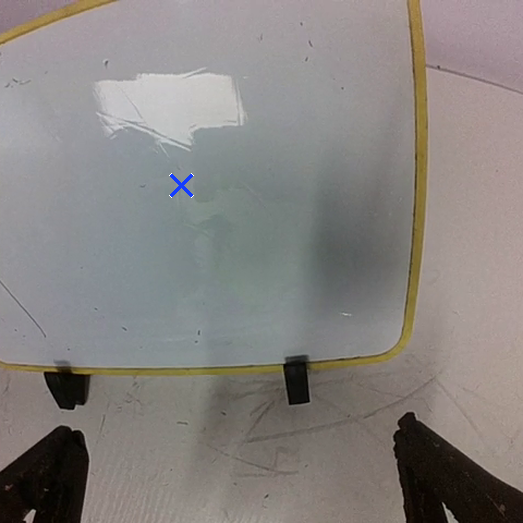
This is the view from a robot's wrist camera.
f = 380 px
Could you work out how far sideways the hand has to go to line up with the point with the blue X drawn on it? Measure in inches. left: 1.1
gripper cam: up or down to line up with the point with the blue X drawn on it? up
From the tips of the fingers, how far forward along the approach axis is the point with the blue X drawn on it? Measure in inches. 4.3
